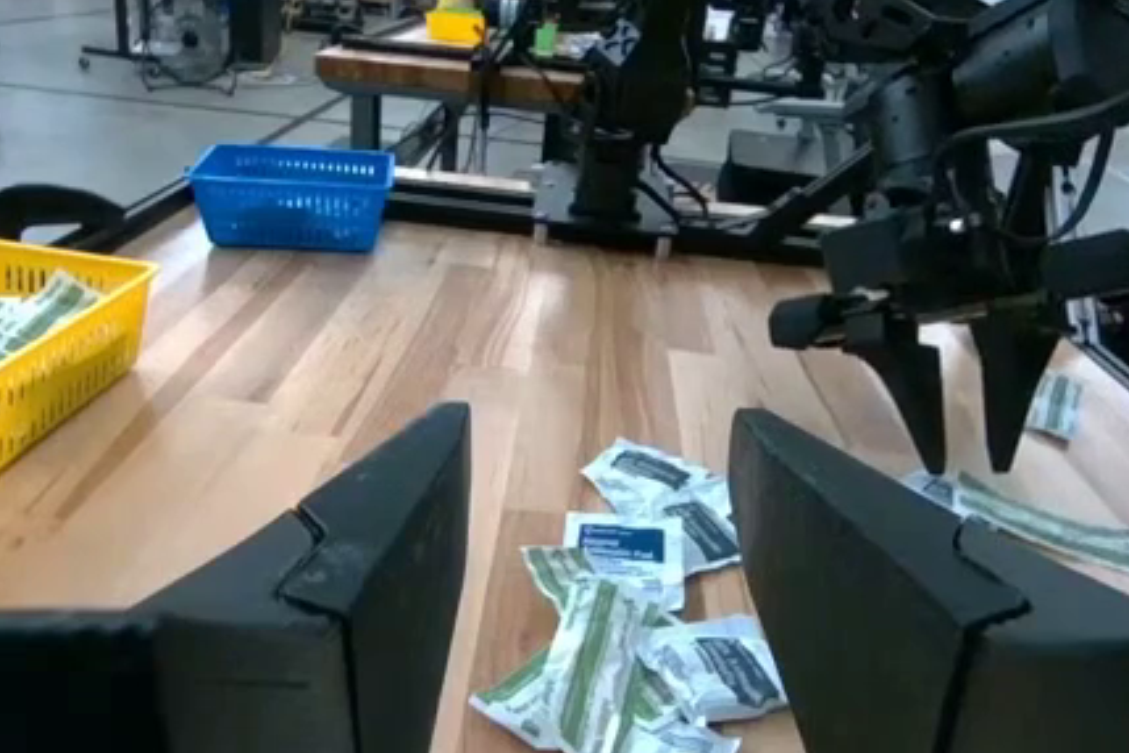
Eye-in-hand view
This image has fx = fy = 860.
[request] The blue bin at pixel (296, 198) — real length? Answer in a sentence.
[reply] Based on the photo, the length of the blue bin at pixel (296, 198) is estimated at 14.3 cm.
